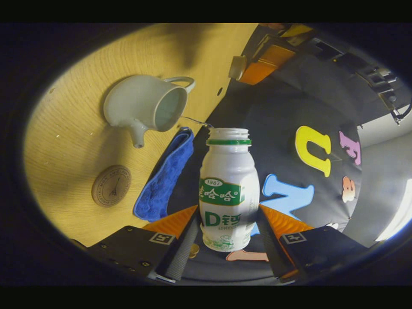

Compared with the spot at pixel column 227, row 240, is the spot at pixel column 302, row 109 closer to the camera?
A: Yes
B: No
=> B
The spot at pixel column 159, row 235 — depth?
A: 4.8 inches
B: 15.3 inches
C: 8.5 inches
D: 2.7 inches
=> D
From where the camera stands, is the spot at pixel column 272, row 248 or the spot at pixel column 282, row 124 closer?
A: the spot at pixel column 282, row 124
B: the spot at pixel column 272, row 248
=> B
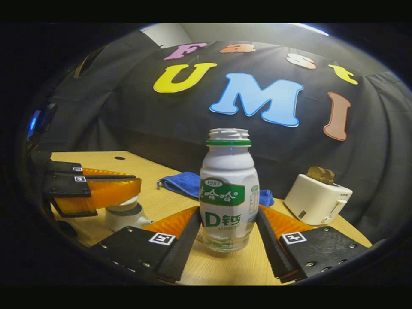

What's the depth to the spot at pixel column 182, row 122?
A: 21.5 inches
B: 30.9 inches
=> A
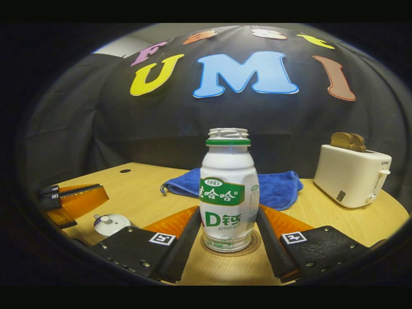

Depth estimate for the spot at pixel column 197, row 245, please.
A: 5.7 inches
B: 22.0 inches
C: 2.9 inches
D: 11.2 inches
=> A
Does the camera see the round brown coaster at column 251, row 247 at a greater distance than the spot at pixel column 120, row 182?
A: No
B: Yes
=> A
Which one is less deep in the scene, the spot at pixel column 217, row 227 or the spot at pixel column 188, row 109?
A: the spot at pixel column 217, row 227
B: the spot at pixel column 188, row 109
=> A
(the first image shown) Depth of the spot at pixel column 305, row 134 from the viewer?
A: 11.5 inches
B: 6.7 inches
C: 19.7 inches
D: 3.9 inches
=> C
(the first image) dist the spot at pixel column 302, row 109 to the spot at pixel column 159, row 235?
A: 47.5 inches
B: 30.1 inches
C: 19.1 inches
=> B
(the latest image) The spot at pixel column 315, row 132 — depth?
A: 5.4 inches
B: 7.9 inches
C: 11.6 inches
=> C
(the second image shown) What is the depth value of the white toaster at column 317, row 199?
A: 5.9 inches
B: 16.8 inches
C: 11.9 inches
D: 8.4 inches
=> D
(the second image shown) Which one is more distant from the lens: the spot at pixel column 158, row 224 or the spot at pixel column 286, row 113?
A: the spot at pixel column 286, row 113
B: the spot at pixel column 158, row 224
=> A
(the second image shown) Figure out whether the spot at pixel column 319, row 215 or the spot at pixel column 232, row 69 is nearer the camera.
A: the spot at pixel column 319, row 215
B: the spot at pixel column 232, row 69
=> A
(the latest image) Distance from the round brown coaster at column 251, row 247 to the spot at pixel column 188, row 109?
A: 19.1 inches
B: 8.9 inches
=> A
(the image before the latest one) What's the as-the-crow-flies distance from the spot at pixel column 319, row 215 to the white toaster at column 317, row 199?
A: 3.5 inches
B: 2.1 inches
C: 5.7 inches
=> B
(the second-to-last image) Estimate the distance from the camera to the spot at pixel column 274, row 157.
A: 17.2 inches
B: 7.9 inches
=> A
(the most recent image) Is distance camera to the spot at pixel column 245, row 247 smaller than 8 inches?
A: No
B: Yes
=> B
